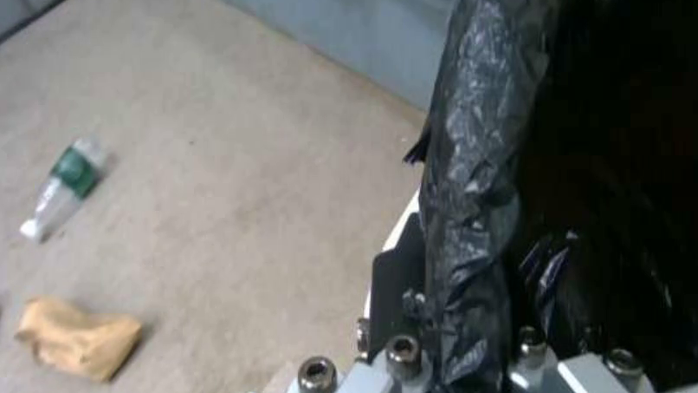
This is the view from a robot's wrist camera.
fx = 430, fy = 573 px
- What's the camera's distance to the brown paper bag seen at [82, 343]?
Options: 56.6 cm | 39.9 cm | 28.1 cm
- 56.6 cm
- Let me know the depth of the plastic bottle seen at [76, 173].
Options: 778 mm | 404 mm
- 778 mm
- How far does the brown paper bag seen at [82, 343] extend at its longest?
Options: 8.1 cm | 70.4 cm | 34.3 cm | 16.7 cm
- 16.7 cm
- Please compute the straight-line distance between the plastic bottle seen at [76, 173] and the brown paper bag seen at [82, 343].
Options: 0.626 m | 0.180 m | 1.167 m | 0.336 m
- 0.336 m
